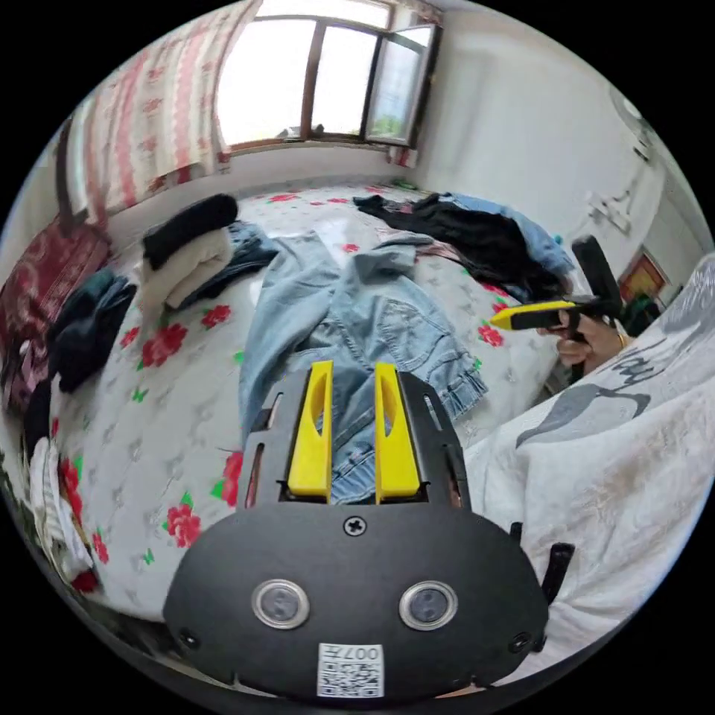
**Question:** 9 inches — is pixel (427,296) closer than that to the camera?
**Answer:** nope

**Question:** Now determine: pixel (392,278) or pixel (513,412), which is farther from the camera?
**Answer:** Pixel (392,278) is farther.

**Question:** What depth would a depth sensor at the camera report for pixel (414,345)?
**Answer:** I'd say 15.7 inches.

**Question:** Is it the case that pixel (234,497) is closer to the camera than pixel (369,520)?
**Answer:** nope

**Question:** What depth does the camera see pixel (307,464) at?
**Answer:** 2.6 inches.

